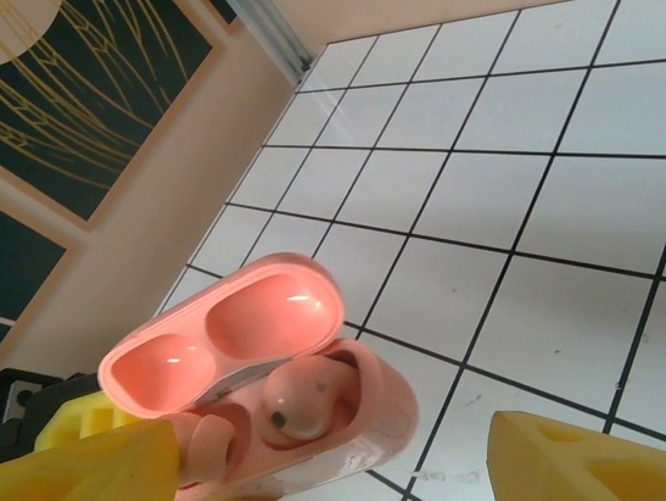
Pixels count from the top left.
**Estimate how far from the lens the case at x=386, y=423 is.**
~9.2 centimeters

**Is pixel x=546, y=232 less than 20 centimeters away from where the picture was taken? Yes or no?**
no

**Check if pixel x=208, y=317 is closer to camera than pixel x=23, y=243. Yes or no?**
yes

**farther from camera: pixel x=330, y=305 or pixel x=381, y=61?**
pixel x=381, y=61

